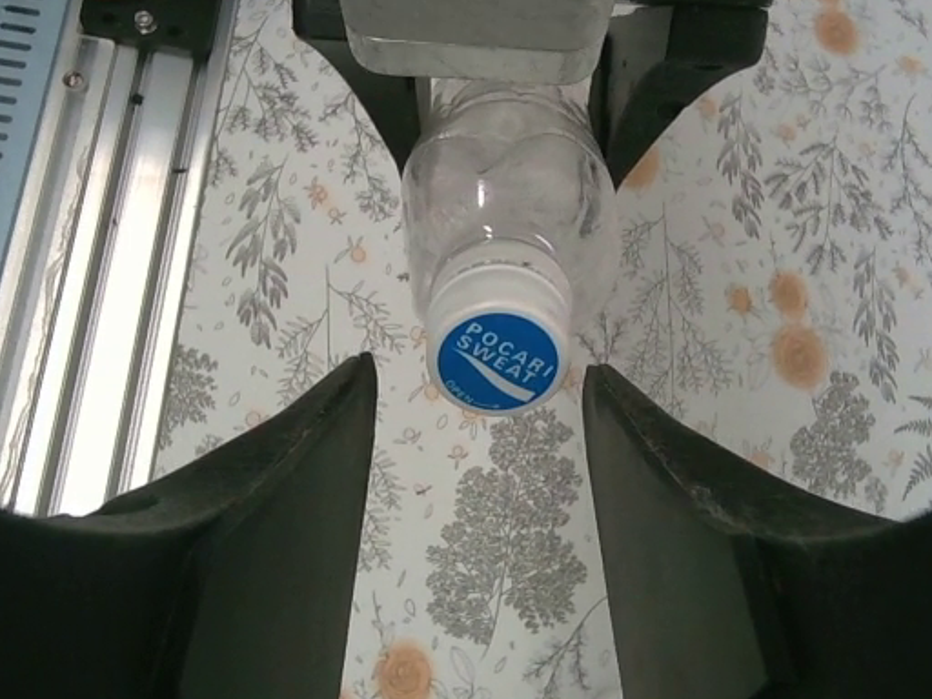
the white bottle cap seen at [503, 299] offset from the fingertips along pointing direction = 1.0cm.
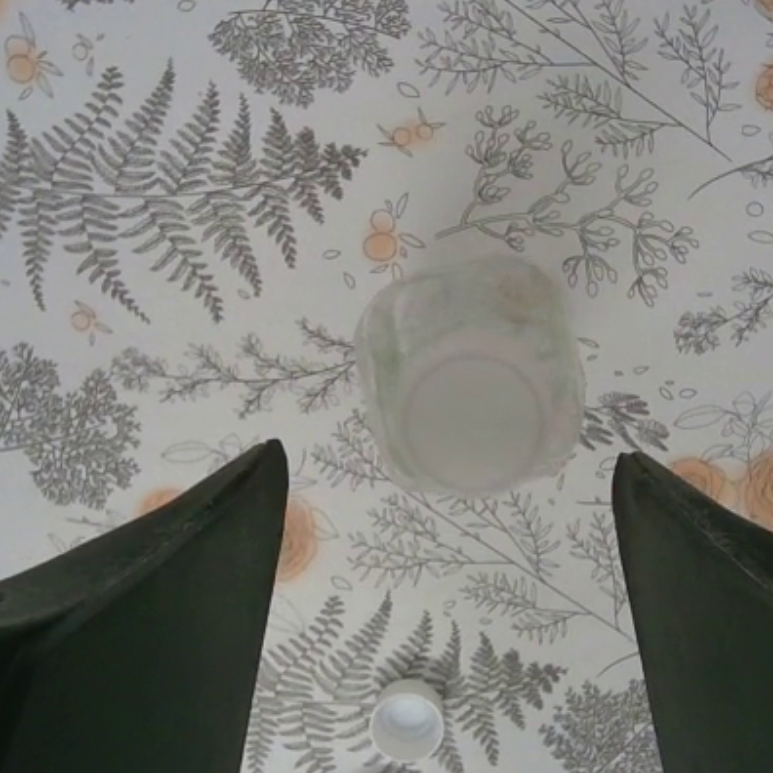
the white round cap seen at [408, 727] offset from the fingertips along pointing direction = 1.1cm.
